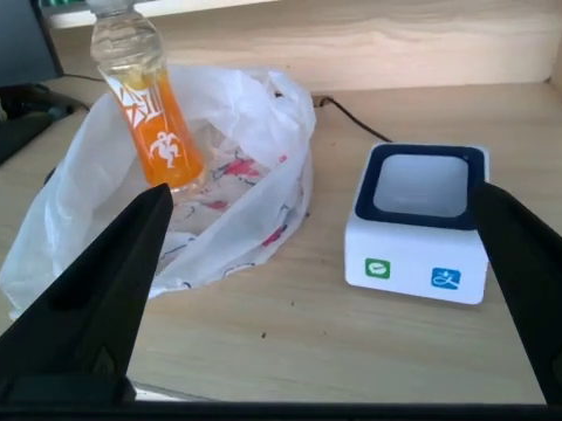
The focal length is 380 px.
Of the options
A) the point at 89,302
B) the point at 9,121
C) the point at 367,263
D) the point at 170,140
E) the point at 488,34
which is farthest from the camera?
the point at 9,121

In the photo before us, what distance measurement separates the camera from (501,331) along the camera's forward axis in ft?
0.826

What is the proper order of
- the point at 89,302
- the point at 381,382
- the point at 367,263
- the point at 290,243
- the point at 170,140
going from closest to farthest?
the point at 89,302 → the point at 381,382 → the point at 367,263 → the point at 290,243 → the point at 170,140

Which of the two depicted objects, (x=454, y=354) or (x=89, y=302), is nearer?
(x=89, y=302)

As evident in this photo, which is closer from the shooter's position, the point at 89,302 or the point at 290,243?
the point at 89,302

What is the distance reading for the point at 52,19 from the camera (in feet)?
1.841

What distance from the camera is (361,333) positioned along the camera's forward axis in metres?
0.270

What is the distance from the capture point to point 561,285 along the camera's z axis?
80 millimetres

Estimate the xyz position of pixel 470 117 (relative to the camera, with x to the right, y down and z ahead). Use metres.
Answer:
(0.238, -0.117, 0.473)

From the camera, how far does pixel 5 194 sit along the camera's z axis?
1.786ft

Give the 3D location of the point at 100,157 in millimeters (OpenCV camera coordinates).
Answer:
(-197, -58, 426)

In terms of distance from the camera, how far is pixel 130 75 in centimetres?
35.7

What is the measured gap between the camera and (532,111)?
459mm

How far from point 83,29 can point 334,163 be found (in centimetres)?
52.7

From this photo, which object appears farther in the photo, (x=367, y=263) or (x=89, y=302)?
(x=367, y=263)

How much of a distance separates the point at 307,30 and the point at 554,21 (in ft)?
1.062

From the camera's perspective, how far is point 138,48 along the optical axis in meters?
0.351

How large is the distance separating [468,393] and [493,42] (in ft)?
1.554

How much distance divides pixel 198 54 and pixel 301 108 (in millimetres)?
303

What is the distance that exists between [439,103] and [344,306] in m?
0.361

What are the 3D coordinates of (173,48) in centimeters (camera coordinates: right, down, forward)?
(-18.0, -27.4, 65.2)

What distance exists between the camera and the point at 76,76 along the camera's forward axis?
74.5 cm

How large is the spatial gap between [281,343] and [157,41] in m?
0.296
